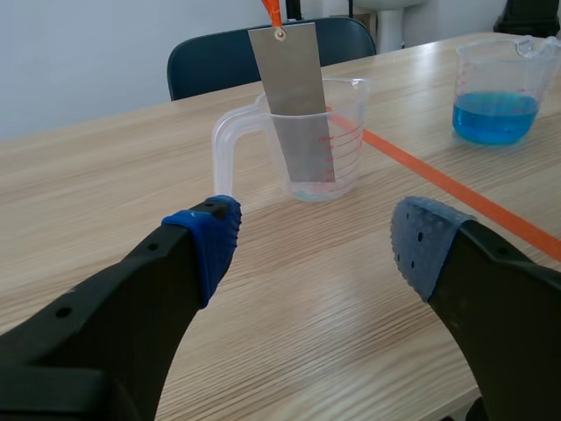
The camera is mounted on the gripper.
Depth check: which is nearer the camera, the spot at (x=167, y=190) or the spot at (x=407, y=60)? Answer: the spot at (x=167, y=190)
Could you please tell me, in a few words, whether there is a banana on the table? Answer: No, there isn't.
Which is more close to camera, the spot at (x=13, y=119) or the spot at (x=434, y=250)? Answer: the spot at (x=434, y=250)
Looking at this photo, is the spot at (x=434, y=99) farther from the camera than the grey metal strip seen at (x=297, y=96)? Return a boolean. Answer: true
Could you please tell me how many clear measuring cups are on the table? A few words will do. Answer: Two measuring cups
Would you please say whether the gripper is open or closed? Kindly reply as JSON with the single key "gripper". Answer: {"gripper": "open"}
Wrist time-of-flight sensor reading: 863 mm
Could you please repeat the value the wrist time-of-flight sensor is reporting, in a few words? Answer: 863 mm
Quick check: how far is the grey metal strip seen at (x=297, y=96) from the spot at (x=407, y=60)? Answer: 51.7 centimetres
